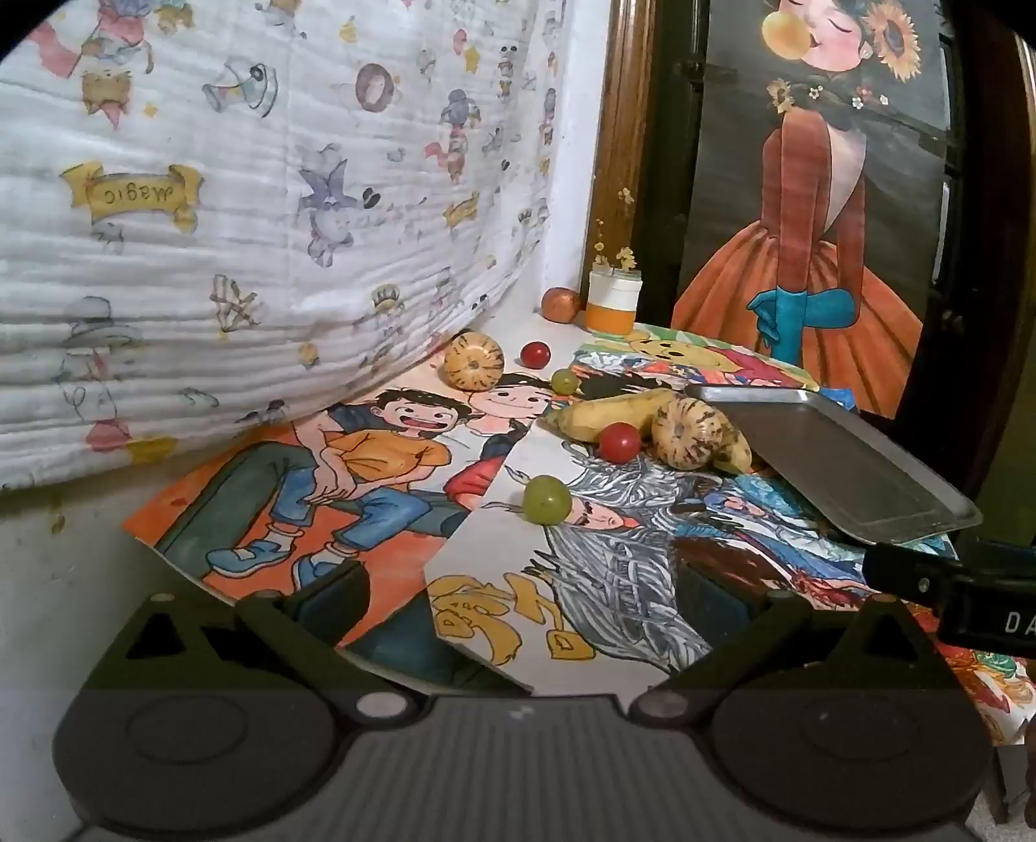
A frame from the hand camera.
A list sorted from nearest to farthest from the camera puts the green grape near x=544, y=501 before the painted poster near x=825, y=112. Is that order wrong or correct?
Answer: Correct
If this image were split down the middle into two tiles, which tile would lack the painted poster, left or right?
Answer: Left
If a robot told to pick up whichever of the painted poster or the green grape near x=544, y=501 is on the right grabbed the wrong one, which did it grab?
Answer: The green grape
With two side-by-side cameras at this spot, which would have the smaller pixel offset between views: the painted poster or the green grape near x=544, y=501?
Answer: The painted poster
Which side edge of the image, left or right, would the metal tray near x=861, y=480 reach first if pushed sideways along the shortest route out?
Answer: Right
